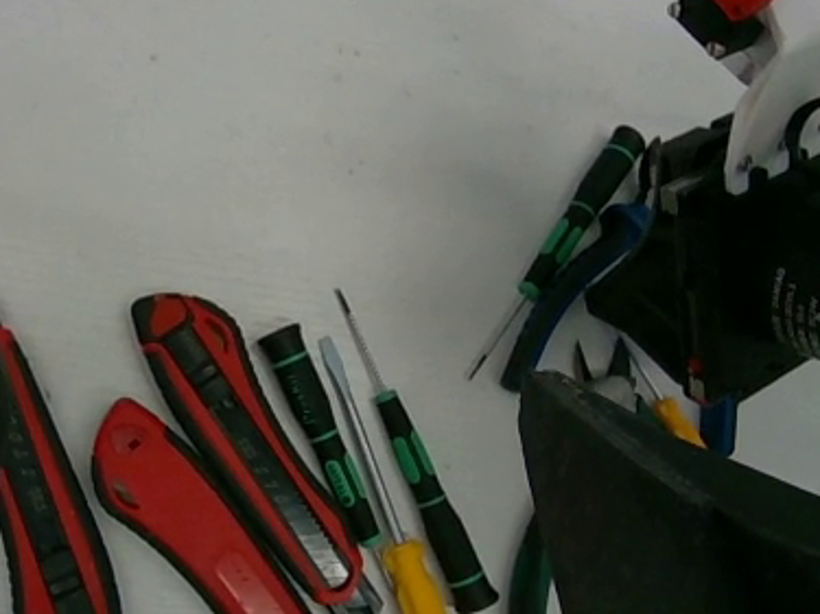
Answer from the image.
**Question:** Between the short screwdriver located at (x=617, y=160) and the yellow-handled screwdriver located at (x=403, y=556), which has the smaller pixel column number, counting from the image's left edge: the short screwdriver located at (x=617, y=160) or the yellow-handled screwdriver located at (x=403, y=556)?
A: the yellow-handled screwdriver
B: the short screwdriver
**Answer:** A: the yellow-handled screwdriver

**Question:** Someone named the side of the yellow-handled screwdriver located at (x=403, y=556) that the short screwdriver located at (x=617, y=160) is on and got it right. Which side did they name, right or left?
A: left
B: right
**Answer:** B: right

